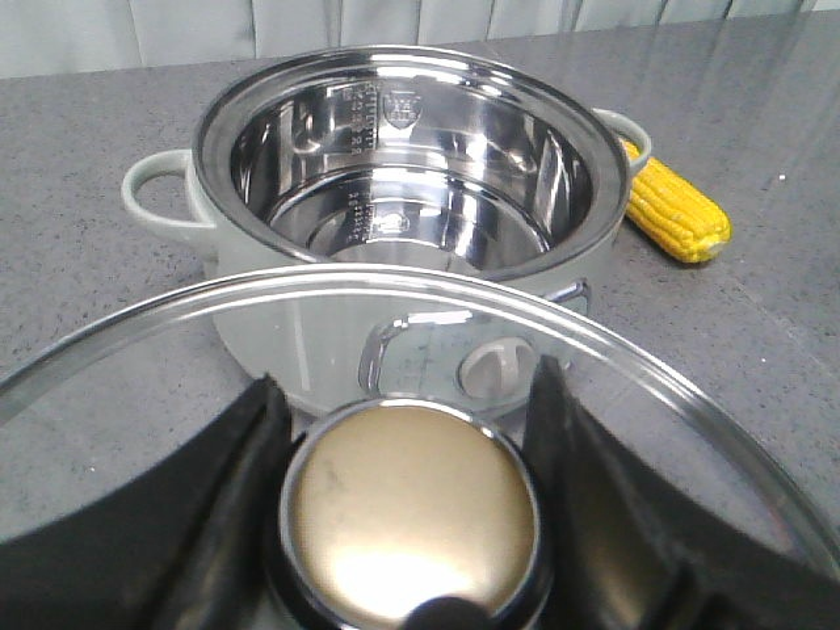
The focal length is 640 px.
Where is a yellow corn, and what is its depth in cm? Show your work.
Position in the image: (684, 222)
Edges: (655, 241), (697, 189)
Size in the image = √((697 − 655)² + (241 − 189)²) = 67 px
Physical size ≈ 5.0 cm
Distance from the camera = focal length × physical size ÷ size in the image = 640 × 5.0 ÷ 67 = 47.8 cm
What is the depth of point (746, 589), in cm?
6.5
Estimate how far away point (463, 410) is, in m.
0.11
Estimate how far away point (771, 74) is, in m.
0.80
